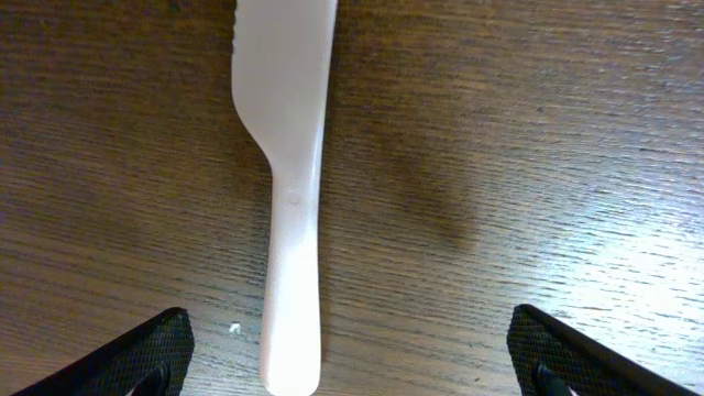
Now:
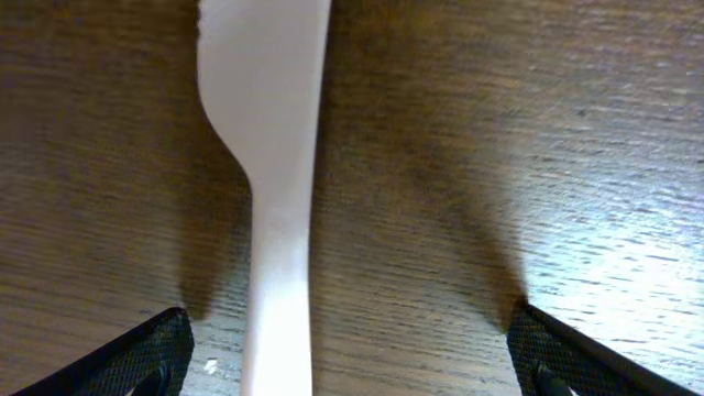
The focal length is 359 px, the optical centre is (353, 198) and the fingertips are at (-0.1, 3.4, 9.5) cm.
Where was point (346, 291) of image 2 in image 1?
[350, 261]
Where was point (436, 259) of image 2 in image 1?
[425, 233]
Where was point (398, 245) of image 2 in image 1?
[393, 221]
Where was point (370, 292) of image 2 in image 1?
[370, 262]
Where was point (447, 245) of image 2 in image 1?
[434, 221]
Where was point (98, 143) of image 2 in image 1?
[149, 136]
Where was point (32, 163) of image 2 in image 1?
[96, 153]
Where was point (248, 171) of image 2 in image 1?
[269, 158]
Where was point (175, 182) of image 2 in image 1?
[210, 168]
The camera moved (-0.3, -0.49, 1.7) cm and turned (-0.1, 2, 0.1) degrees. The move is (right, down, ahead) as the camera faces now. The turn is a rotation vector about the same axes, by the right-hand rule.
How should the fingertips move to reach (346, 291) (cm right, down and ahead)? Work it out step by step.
Same point in image 1: (350, 261)
Lens distortion: small
With the camera's turn undone = (350, 261) rotated by (0.1, -2, -0.1) degrees = (338, 260)
Disparity in y = 260 − 291 = -31 px
Pixels from centre = 260 − 198 = 62 px
Depth = (focal length × move down − pixels from centre × move ahead) / disparity = (359 × (-0.49) − 62 × 1.7) / (-31) = (-175.91 − 105.4) / (-31) = -281.31 / (-31) = 9.1 cm
Right of the camera = (x − centre x) × depth / focal length = (346 − 353) × 9.1 / 359 = -0.2 cm
Down from the camera = (y − centre y) × depth / focal length = (291 − 198) × 9.1 / 359 = 2.4 cm
From the fingertips = (right, down, depth) − fingertips = (-0.2, 2.4, 9.1) − (-0.1, 3.4, 9.5) = (-0.1, -1.0, -0.4) cm
Between the fingers? maybe
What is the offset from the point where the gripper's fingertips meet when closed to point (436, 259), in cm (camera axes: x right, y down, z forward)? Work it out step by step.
Same point in image 1: (425, 233)
Lens distortion: small
With the camera's turn undone = (425, 233) rotated by (0.1, -2, -0.1) degrees = (412, 232)
Disparity in y = 232 − 259 = -27 px
Pixels from centre = 232 − 198 = 34 px
Depth = (focal length × move down − pixels from centre × move ahead) / disparity = (359 × (-0.49) − 34 × 1.7) / (-27) = (-175.91 − 57.8) / (-27) = -233.71 / (-27) = 8.7 cm
Right of the camera = (x − centre x) × depth / focal length = (436 − 353) × 8.7 / 359 = 2.0 cm
Down from the camera = (y − centre y) × depth / focal length = (259 − 198) × 8.7 / 359 = 1.5 cm
From the fingertips = (right, down, depth) − fingertips = (2.0, 1.5, 8.7) − (-0.1, 3.4, 9.5) = (2.1, -1.9, -0.8) cm
Between the fingers? no
